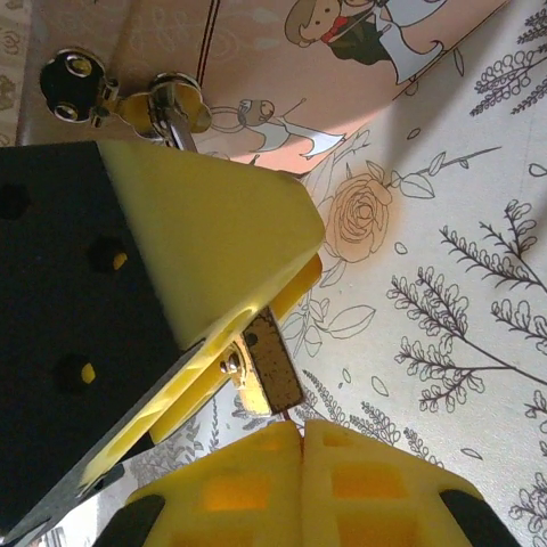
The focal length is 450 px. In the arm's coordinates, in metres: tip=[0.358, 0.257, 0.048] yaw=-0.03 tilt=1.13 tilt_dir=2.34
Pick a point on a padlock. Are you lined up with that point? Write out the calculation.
Padlock: at (270, 367)
Spot straight below the gripper: (300, 442)
Error right in the picture ≈ 0.008 m, ignoring height (the point only appears left of the landing spot because of the viewpoint)
Error up in the picture ≈ 0.015 m
Picture right, in the arm's axes = (cos(yaw), sin(yaw)) = (cos(-0.03), sin(-0.03)) = (1.000, -0.030)
Picture up, in the arm's axes = (-sin(yaw), cos(yaw)) = (0.030, 1.000)
Move = error right × picture right + error up × picture up = 0.008 × (1.000, -0.030) + 0.015 × (0.030, 1.000) = (0.008, 0.015) m
New position = tip + move = (0.358, 0.257) + (0.008, 0.015) = (0.366, 0.272) m
Distance to move = √(0.008² + 0.015²) = 0.017 m
Lined up (within 0.02 m)? 0.017 < 0.02, so yes
